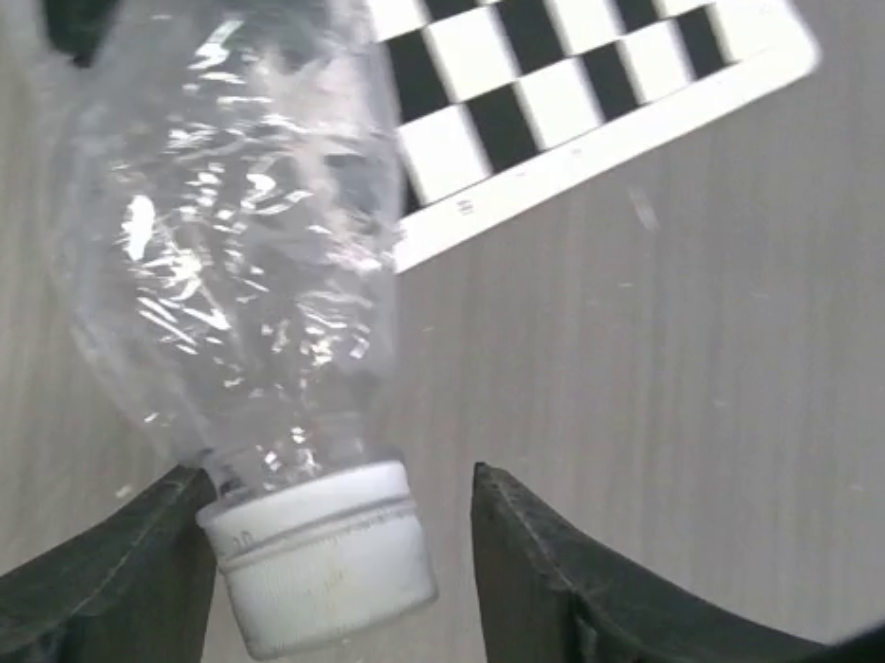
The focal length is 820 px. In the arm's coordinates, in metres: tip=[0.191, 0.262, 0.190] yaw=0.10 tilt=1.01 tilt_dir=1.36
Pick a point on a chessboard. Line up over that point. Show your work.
Chessboard: pixel (580, 42)
Going straight down, the gripper lands at: (342, 479)
Gap right in the image: about 0.209 m
Gap up in the image: about 0.204 m
Image right, in the arm's axes = (cos(yaw), sin(yaw)) = (cos(0.10), sin(0.10)) = (0.995, 0.100)
Image up, in the arm's axes = (-sin(yaw), cos(yaw)) = (-0.100, 0.995)
Move = gap right * image right + gap up * image up = 0.209 * (0.995, 0.100) + 0.204 * (-0.100, 0.995) = (0.188, 0.224) m
Target = tip + move = (0.191, 0.262) + (0.188, 0.224) = (0.379, 0.486) m
Distance to move = sqrt(0.188^2 + 0.224^2) = 0.292 m
Lined up already (within 0.02 m)? 0.292 >= 0.02, so no
